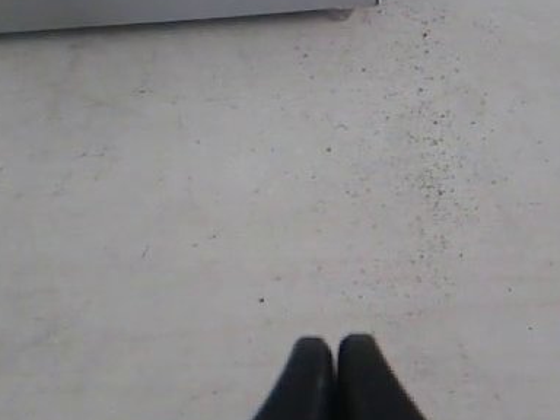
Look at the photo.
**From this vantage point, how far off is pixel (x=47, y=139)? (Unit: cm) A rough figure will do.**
Measured from the camera, pixel (x=47, y=139) is 26 cm away.

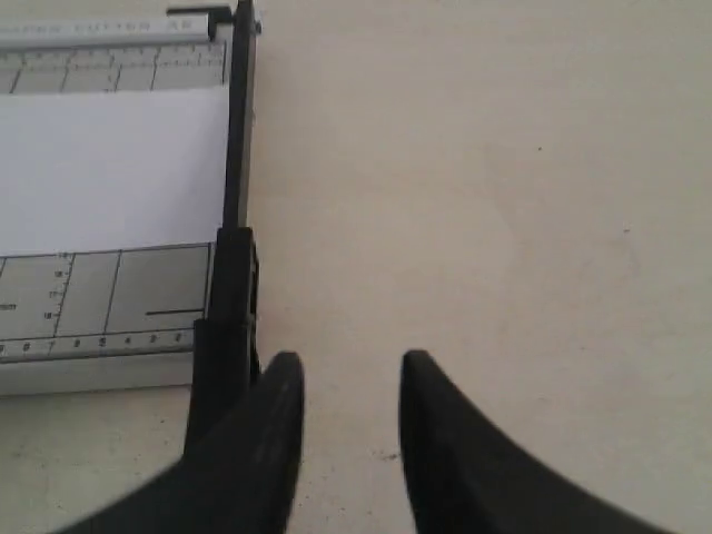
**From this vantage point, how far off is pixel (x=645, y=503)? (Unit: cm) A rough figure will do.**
Measured from the camera, pixel (x=645, y=503) is 22 cm away.

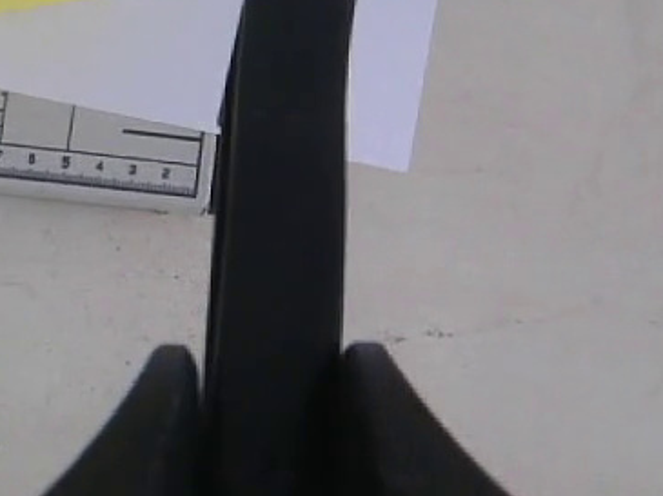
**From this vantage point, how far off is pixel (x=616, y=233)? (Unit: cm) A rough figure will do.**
Measured from the camera, pixel (x=616, y=233) is 32 cm away.

